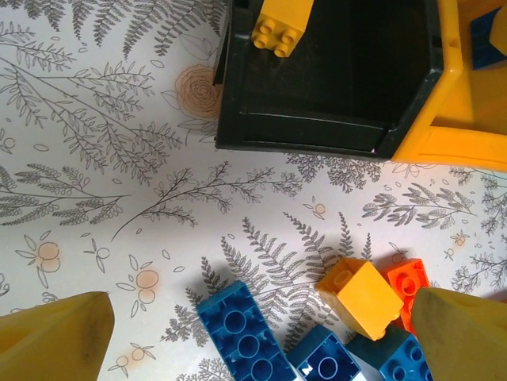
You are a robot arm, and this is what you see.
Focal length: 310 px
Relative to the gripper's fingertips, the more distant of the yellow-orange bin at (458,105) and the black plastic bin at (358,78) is the yellow-orange bin.
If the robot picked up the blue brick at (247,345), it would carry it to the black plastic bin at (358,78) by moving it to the right in the frame.
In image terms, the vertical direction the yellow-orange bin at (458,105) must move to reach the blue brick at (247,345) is down.
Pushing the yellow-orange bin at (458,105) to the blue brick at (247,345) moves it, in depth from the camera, closer
